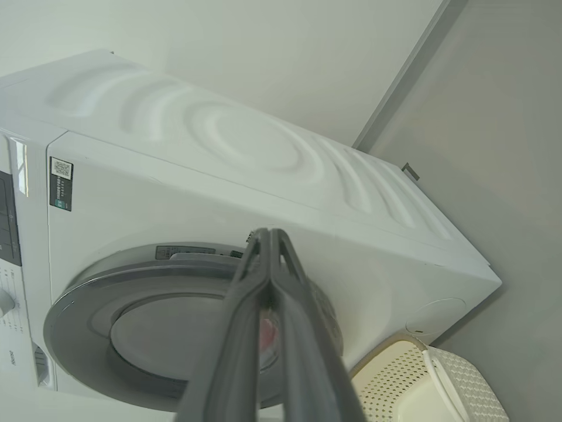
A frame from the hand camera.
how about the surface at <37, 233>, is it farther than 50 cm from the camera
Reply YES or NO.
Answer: NO
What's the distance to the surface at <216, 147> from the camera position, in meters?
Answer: Approximately 0.430 m.
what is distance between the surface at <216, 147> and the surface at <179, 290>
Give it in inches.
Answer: Looks like 8.3 in.
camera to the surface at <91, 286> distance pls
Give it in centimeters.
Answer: It's about 32.8 cm away.
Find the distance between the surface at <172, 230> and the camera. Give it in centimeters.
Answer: The camera is 34.2 cm from the surface at <172, 230>.
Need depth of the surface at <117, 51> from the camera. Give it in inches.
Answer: 28.9 in.
